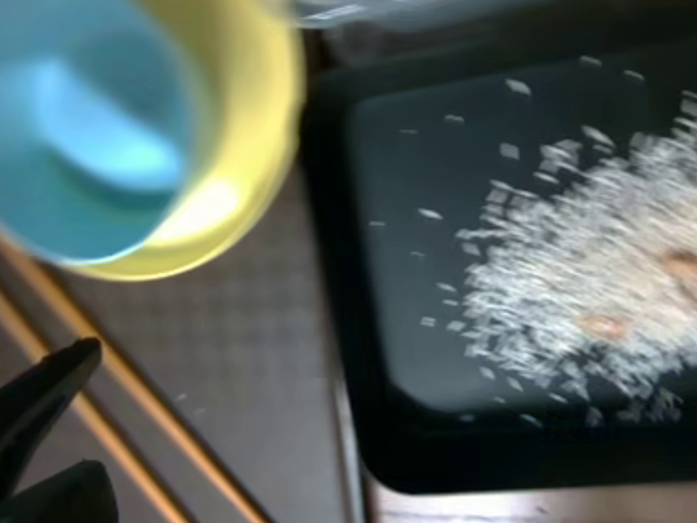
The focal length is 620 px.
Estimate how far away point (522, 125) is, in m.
0.268
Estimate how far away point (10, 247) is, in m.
0.327
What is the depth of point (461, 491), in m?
0.277
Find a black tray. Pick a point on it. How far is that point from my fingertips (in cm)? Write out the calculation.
Where the fingertips would meet: at (411, 518), depth ≈ 9.5 cm
Black tray: at (449, 443), depth ≈ 30.8 cm
Forward = object depth - fingertip depth = 30.8 - 9.5 = 21.3 cm
Right of the fingertips ≈ 1.9 cm
Down from the fingertips ≈ 4.1 cm
Total distance = sqrt(forward^2 + right^2 + down^2) = sqrt(21.3^2 + 1.9^2 + 4.1^2) = 21.8 cm
